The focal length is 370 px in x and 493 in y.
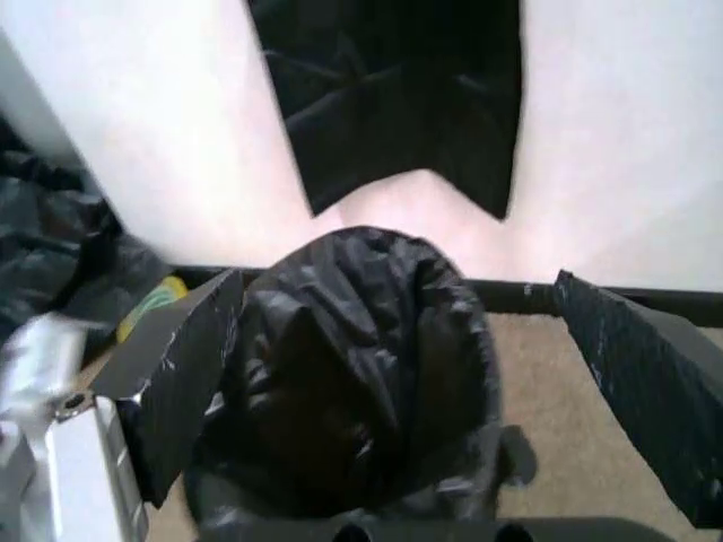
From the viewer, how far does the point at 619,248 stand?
503mm

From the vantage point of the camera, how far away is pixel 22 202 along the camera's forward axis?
2.379ft

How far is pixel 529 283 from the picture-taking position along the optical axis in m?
0.579

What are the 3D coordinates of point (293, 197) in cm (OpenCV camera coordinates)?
(-10.1, -9.2, 60.5)

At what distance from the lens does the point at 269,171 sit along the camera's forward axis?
1.925ft

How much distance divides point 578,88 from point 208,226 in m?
0.613

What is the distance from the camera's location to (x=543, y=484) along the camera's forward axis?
1.544 ft

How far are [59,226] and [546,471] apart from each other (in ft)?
3.015

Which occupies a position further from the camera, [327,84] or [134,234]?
[134,234]

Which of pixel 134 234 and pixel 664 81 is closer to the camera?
pixel 664 81

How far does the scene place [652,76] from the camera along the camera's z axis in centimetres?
38.2

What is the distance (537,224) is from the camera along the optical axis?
1.692ft

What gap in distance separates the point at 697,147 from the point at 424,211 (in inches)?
12.65

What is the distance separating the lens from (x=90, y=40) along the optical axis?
0.535 m

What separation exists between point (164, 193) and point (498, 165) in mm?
583

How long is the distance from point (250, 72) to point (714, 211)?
1.978ft

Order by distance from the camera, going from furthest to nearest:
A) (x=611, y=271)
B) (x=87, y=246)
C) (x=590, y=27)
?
(x=87, y=246)
(x=611, y=271)
(x=590, y=27)

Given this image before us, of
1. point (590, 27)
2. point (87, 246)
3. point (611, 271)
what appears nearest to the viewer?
point (590, 27)

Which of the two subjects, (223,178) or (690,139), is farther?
(223,178)

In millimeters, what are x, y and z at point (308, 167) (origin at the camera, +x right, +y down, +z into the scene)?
(-60, -102, 481)

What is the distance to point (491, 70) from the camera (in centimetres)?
35.5

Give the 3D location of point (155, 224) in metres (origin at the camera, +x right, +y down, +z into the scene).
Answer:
(-0.402, -0.072, 0.741)
